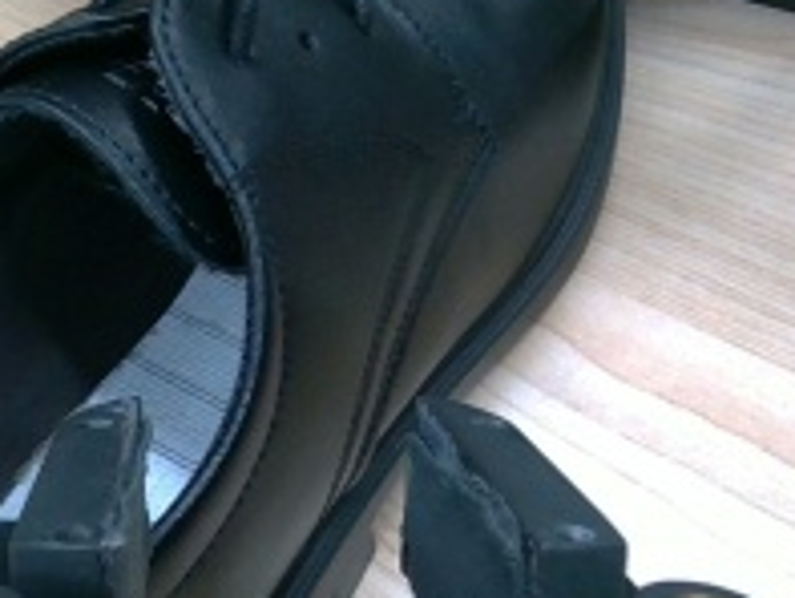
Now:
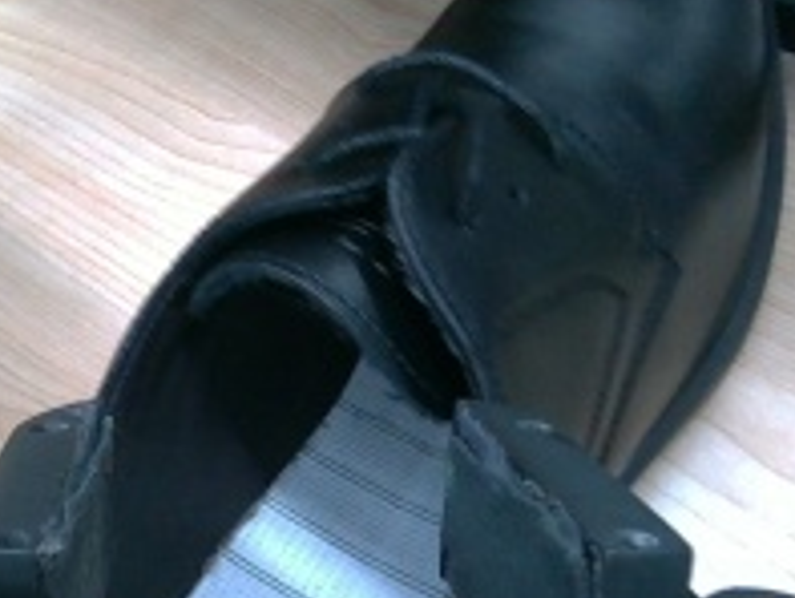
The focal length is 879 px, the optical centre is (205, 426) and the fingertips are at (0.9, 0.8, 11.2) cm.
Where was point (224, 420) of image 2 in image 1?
[35, 317]
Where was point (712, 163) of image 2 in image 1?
[547, 63]
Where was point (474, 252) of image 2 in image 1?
[249, 88]
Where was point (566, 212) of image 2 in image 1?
[366, 70]
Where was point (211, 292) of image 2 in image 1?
out of view
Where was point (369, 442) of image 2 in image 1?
[198, 349]
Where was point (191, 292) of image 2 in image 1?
out of view
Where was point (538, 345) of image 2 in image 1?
[325, 198]
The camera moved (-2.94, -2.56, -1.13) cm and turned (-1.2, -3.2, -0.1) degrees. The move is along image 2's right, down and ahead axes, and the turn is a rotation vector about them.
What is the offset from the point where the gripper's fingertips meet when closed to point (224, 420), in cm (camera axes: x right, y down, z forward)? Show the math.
Same point in image 1: (35, 317)
Lens distortion: small
Corrected for the turn = (35, 317) rotated by (1.2, 3.2, 0.1) degrees = (85, 299)
Shift in x = 85 - 224 = -139 px
Pixels from centre = 85 - 205 = -120 px
Depth = (focal length * move right - pixels from centre * move ahead) / shift = (879 * (-2.94) - (-120) * (-1.13)) / (-139) = (-2584.26 - 135.6) / (-139) = -2719.86 / (-139) = 19.6 cm
Right of the camera = (x - centre x) * depth / focal length = (224 - 205) * 19.6 / 879 = 0.4 cm
Down from the camera = (y - centre y) * depth / focal length = (420 - 426) * 19.6 / 879 = -0.1 cm
From the fingertips = (right, down, depth) - fingertips = (0.4, -0.1, 19.6) - (0.9, 0.8, 11.2) = (-0.5, -0.9, 8.4) cm
Between the fingers? no
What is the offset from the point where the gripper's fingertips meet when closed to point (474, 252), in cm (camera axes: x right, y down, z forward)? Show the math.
Same point in image 1: (249, 88)
Lens distortion: small
Corrected for the turn = (249, 88) rotated by (1.2, 3.2, 0.1) degrees = (300, 65)
Shift in y = 65 - 252 = -187 px
Pixels from centre = 65 - 426 = -361 px
Depth = (focal length * move down - pixels from centre * move ahead) / shift = (879 * (-2.56) - (-361) * (-1.13)) / (-187) = (-2250.24 - 407.93) / (-187) = -2658.17 / (-187) = 14.2 cm
Right of the camera = (x - centre x) * depth / focal length = (474 - 205) * 14.2 / 879 = 4.3 cm
Down from the camera = (y - centre y) * depth / focal length = (252 - 426) * 14.2 / 879 = -2.8 cm
From the fingertips = (right, down, depth) - fingertips = (4.3, -2.8, 14.2) - (0.9, 0.8, 11.2) = (3.4, -3.6, 3.0) cm
Between the fingers? no
